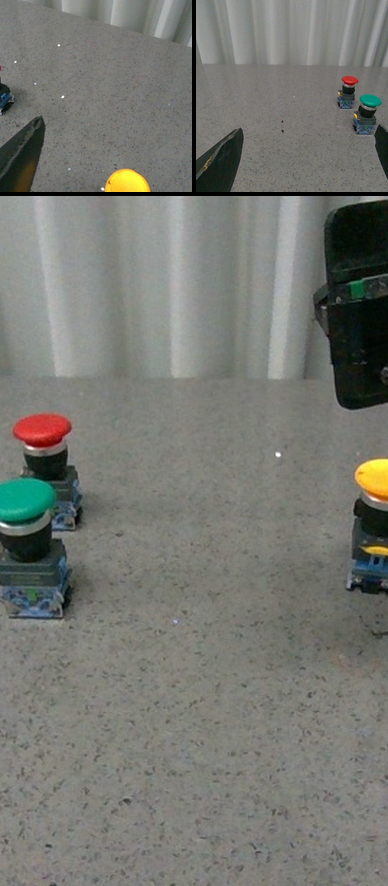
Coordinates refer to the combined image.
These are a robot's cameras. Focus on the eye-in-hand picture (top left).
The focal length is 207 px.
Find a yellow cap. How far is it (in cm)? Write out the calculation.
Pixel: (128, 184)
Edge pixels: (106, 183), (147, 183)
Apparent size = 147 - 106 = 41 px
Physical size ≈ 3.6 cm
Distance from the camera = focal length · physical size / apparent size = 207 · 3.6 / 41 = 18.2 cm
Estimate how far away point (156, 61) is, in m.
0.43
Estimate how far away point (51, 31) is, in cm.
48.6
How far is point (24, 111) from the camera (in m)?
0.31
